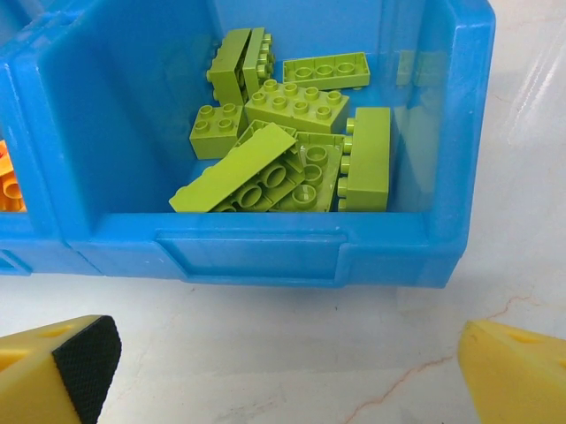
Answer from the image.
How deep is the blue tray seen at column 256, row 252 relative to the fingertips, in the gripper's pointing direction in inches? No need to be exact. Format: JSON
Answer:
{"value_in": 2}
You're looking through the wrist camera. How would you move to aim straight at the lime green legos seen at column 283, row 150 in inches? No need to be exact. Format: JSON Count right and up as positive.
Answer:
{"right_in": 0, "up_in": 1}
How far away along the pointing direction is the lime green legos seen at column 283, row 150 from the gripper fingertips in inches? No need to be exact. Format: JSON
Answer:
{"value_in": 4}
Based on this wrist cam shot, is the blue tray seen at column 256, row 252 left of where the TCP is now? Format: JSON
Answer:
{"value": true}
